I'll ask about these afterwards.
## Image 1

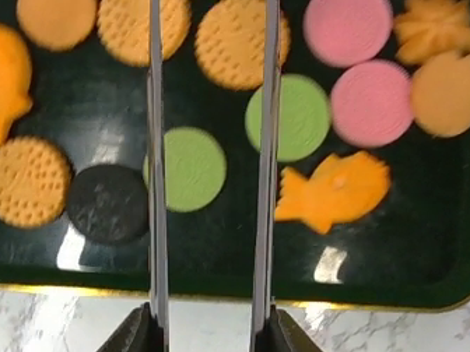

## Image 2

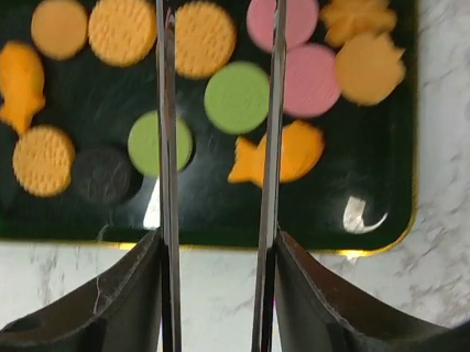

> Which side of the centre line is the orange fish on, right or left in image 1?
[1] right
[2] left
1
